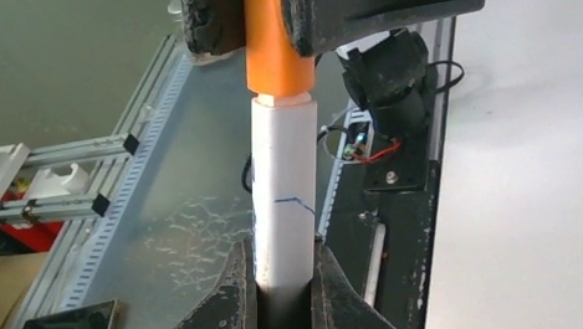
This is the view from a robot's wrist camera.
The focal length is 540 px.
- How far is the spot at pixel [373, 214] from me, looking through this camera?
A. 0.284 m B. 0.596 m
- B.
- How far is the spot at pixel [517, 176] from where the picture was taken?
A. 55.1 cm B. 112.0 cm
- A.
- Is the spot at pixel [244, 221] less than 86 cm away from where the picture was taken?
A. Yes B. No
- A.
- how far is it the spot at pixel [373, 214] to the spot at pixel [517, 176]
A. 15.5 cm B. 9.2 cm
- A.
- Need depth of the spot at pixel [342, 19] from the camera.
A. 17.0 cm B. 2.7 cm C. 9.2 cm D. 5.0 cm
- C.
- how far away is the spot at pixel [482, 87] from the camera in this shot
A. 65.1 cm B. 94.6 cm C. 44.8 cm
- A.
